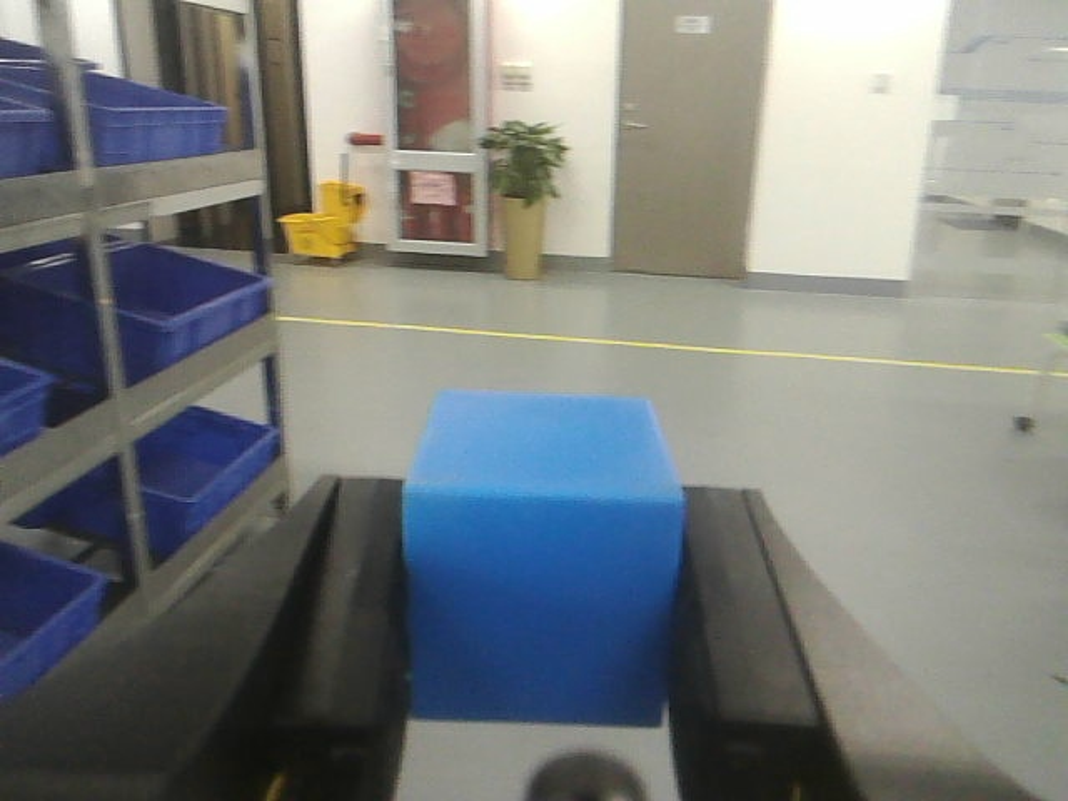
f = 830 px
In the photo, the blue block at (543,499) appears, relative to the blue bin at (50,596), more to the right.
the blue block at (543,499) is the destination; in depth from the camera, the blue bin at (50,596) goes closer
